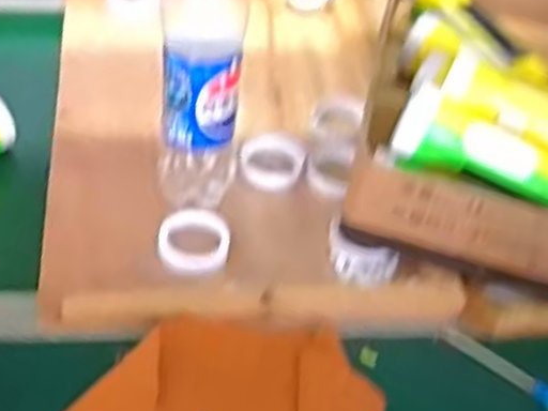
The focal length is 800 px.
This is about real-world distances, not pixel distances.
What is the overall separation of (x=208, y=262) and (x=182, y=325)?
0.250 ft

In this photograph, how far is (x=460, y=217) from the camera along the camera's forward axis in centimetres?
55.1

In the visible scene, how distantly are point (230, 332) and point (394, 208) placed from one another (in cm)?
14.1

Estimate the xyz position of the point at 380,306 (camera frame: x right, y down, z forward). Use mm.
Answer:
(77, 75, 594)

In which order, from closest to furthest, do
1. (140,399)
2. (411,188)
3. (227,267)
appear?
(140,399), (411,188), (227,267)

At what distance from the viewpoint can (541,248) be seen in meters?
0.549

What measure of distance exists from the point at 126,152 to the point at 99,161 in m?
0.025

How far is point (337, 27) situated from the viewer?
861mm

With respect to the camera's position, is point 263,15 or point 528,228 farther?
point 263,15

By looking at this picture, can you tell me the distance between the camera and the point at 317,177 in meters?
0.691

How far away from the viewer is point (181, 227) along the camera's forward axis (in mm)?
602

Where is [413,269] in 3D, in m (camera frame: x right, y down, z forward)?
(0.103, 0.048, 0.605)

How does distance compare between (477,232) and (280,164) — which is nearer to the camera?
(477,232)

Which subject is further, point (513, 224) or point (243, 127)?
point (243, 127)

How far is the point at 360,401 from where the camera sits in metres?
0.522

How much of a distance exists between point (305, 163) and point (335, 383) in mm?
225

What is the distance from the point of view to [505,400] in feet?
1.821

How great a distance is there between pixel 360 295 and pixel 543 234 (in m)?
0.133

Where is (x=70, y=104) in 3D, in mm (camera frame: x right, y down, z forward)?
(-189, -94, 728)

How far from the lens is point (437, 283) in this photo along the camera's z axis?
0.596 metres

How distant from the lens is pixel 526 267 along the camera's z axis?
0.563 metres

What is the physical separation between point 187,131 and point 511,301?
0.264m

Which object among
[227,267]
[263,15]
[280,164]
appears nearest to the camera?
[227,267]
